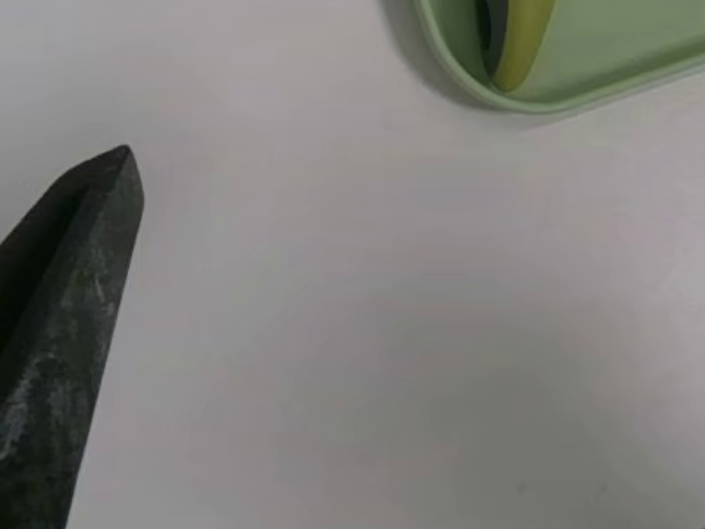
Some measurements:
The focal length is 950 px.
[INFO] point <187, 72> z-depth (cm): 27.0
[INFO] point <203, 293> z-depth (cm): 27.4
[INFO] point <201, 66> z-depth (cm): 27.0
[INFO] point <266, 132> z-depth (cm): 27.4
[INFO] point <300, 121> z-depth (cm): 27.5
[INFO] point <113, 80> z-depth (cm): 26.7
